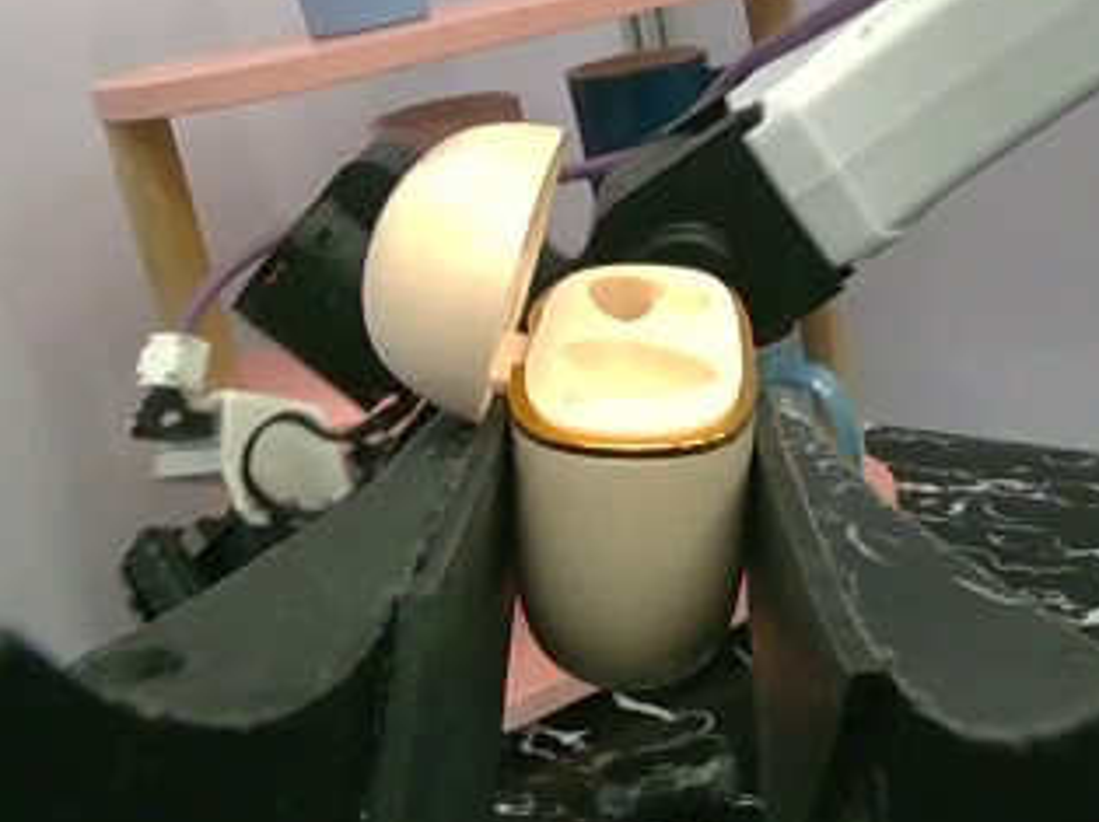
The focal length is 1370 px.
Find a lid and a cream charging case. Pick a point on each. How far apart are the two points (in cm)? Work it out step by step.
Lid: at (456, 239), depth ≈ 12.6 cm
Cream charging case: at (628, 379), depth ≈ 12.2 cm
Gap in the image plane ≈ 2.0 cm
Depth gap = 12.6 - 12.2 = 0.4 cm
Straight-line distance = sqrt(gap in the image plane^2 + depth gap^2) = sqrt(2.0^2 + 0.4^2) = 2.0 cm
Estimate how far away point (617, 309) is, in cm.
13.5
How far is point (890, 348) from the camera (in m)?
1.042
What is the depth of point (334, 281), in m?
0.388
